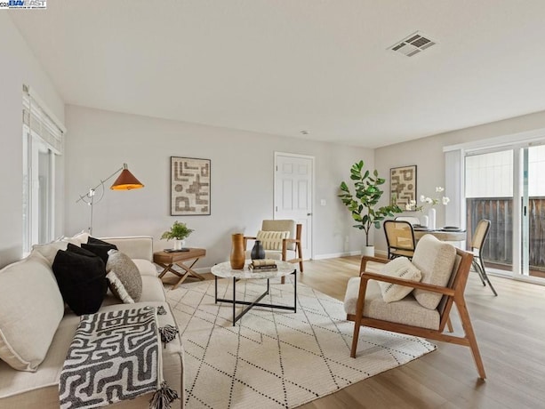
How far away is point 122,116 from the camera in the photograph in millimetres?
4115

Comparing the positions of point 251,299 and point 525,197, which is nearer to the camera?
point 251,299

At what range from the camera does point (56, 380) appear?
1.08m

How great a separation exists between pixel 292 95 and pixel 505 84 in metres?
2.27

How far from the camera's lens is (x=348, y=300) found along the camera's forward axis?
2.07m

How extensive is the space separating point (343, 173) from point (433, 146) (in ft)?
5.67

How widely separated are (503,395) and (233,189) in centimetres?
405

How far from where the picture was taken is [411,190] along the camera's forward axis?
18.7ft

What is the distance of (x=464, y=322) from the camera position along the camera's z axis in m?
1.79

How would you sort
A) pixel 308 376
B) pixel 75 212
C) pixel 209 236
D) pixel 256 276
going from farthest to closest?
1. pixel 209 236
2. pixel 75 212
3. pixel 256 276
4. pixel 308 376

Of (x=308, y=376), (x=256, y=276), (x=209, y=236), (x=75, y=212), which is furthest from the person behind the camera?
(x=209, y=236)

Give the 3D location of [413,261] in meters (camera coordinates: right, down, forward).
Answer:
(1.10, 0.45, 2.23)

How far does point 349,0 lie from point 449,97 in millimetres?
2255

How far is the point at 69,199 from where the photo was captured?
3798 millimetres

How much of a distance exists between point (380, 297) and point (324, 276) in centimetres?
239

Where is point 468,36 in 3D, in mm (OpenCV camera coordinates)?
(1481, -1269, 2164)

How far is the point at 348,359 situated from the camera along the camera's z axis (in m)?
1.97

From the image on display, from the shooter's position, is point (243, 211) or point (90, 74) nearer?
point (90, 74)

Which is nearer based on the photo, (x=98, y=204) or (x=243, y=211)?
(x=98, y=204)

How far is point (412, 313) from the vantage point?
1.87 metres

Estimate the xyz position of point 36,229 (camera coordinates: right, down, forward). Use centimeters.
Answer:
(-246, 27, 307)

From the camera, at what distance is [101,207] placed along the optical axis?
13.0 feet

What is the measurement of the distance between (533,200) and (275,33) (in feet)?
14.4
